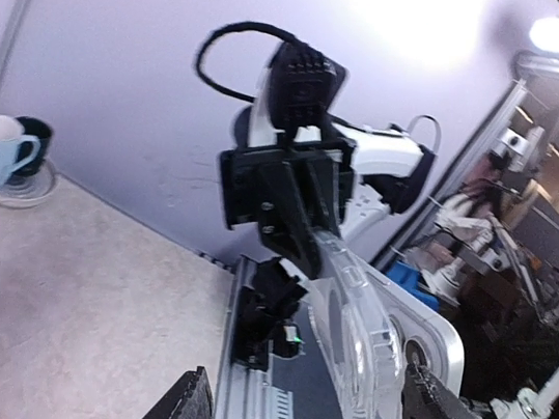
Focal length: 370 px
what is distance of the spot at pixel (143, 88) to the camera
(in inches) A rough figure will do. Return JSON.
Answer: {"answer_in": 27}
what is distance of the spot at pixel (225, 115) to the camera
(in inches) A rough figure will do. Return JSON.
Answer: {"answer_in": 28}
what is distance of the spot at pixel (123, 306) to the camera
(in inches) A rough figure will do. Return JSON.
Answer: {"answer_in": 21}
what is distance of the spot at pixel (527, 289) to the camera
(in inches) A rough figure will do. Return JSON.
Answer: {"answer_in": 23}
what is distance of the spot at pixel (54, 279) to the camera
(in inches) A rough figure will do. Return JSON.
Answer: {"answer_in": 19}
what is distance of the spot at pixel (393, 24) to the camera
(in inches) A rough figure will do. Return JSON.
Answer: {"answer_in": 25}
